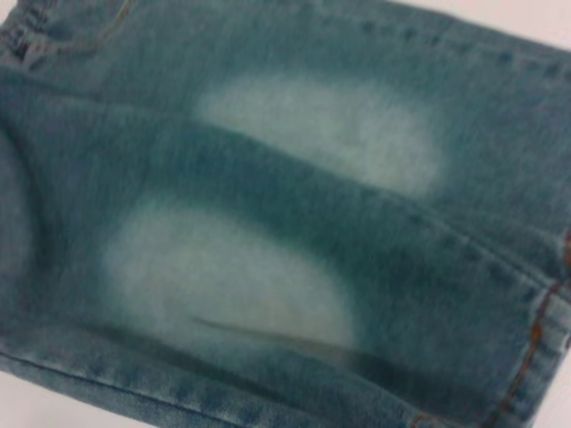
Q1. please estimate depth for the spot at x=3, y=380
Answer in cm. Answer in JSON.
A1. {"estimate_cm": 33}

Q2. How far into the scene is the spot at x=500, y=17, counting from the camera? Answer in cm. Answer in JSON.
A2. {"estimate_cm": 36}

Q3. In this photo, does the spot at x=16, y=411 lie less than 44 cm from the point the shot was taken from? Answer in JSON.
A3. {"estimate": true}

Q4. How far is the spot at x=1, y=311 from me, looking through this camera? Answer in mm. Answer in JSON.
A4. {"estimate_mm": 322}

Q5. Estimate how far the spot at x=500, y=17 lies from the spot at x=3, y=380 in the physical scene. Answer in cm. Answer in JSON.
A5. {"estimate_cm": 38}

